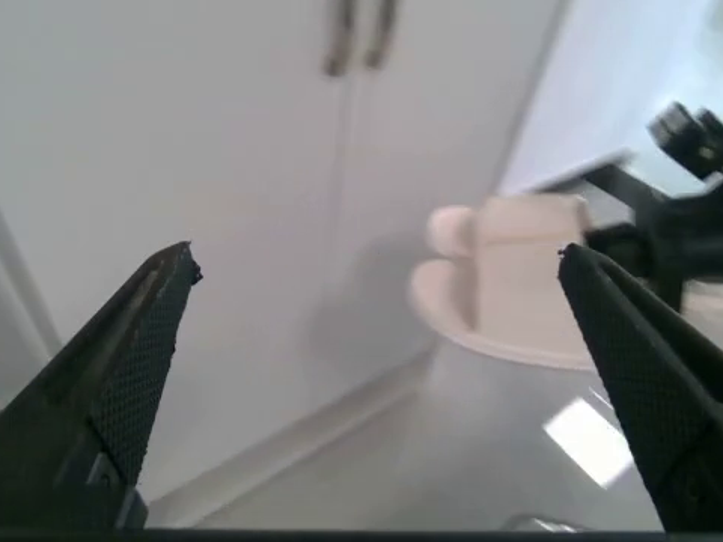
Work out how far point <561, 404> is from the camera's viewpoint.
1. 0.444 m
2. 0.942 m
2. 0.942 m
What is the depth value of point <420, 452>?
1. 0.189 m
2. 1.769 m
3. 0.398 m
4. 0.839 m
4. 0.839 m
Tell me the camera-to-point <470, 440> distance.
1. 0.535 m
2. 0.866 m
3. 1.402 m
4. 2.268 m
2. 0.866 m
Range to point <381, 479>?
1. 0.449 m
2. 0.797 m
2. 0.797 m
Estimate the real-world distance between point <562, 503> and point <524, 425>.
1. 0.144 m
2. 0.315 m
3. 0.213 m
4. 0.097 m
1. 0.144 m
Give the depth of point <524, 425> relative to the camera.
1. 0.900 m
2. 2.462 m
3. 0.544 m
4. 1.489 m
1. 0.900 m
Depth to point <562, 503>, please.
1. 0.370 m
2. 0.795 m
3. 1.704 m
2. 0.795 m
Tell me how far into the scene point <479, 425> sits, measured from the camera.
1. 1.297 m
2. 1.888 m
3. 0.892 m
3. 0.892 m
